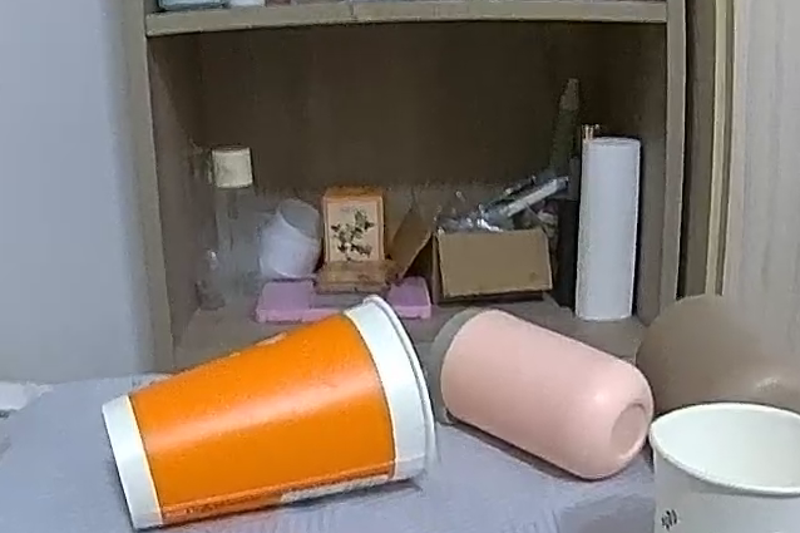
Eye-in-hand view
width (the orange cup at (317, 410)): 0.07 m
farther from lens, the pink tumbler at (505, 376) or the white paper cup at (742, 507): the pink tumbler
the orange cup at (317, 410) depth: 0.41 m
